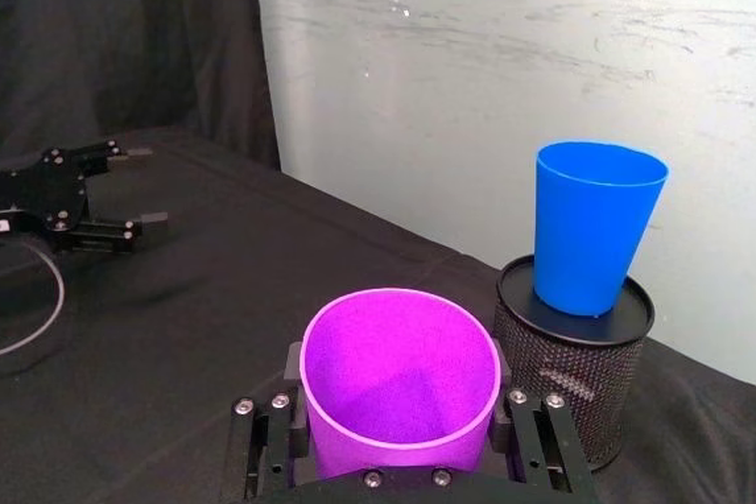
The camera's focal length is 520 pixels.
The object referred to as the blue cup at (x=599, y=189) is roughly 9.5 cm long.
Comparing the purple cup at (x=400, y=367) and the small label at (x=1, y=224), the smaller distance from the camera belongs to the purple cup.
